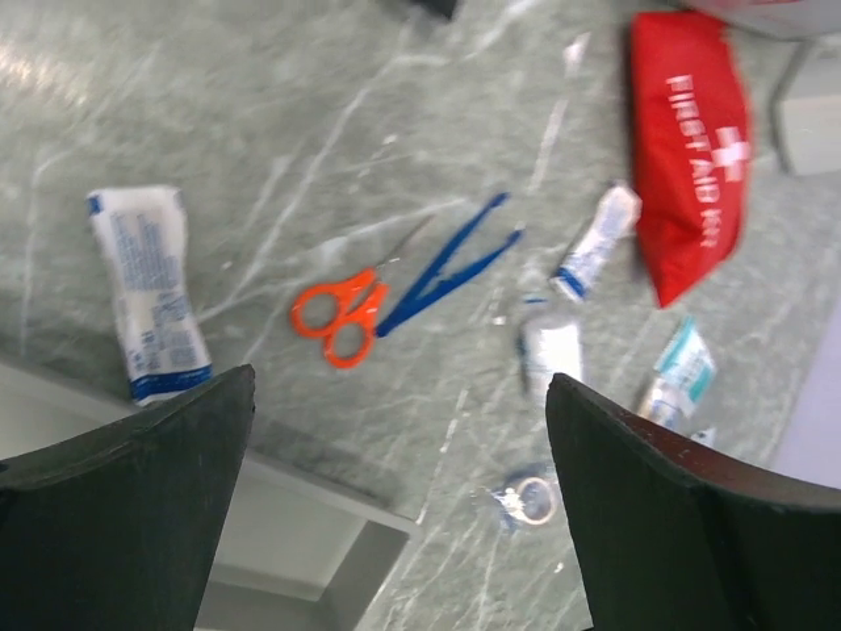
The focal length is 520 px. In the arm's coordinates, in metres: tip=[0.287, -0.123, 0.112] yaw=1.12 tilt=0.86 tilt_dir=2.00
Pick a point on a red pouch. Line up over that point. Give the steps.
Red pouch: at (693, 141)
Going straight down, the gripper lands at: (270, 309)
Error right in the picture ≈ 0.263 m
Error up in the picture ≈ 0.083 m
Picture right, in the arm's axes = (cos(yaw), sin(yaw)) = (cos(1.12), sin(1.12)) = (0.436, 0.900)
Picture up, in the arm's axes = (-sin(yaw), cos(yaw)) = (-0.900, 0.436)
Move = error right × picture right + error up × picture up = 0.263 × (0.436, 0.900) + 0.083 × (-0.900, 0.436) = (0.040, 0.273) m
Target = tip + move = (0.287, -0.123) + (0.040, 0.273) = (0.327, 0.150) m
Distance to move = √(0.040² + 0.273²) = 0.276 m
Already lined up (within 0.02 m)? 0.276 ≥ 0.02, so no
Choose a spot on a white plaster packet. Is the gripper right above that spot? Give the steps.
White plaster packet: at (138, 224)
Going straight down, the gripper lands at: (270, 309)
Error right in the picture ≈ -0.050 m
Error up in the picture ≈ 0.040 m
Picture right, in the arm's axes = (cos(yaw), sin(yaw)) = (cos(1.12), sin(1.12)) = (0.436, 0.900)
Picture up, in the arm's axes = (-sin(yaw), cos(yaw)) = (-0.900, 0.436)
Move = error right × picture right + error up × picture up = -0.050 × (0.436, 0.900) + 0.040 × (-0.900, 0.436) = (-0.058, -0.028) m
Target = tip + move = (0.287, -0.123) + (-0.058, -0.028) = (0.229, -0.151) m
Distance to move = √((-0.058)² + (-0.028)²) = 0.064 m
Lined up (within 0.02 m)? 0.064 ≥ 0.02, so no
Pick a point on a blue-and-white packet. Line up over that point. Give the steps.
Blue-and-white packet: at (618, 213)
Going straight down, the gripper lands at: (270, 309)
Error right in the picture ≈ 0.233 m
Error up in the picture ≈ 0.036 m
Picture right, in the arm's axes = (cos(yaw), sin(yaw)) = (cos(1.12), sin(1.12)) = (0.436, 0.900)
Picture up, in the arm's axes = (-sin(yaw), cos(yaw)) = (-0.900, 0.436)
Move = error right × picture right + error up × picture up = 0.233 × (0.436, 0.900) + 0.036 × (-0.900, 0.436) = (0.069, 0.225) m
Target = tip + move = (0.287, -0.123) + (0.069, 0.225) = (0.356, 0.102) m
Distance to move = √(0.069² + 0.225²) = 0.235 m
Already lined up (within 0.02 m)? 0.235 ≥ 0.02, so no
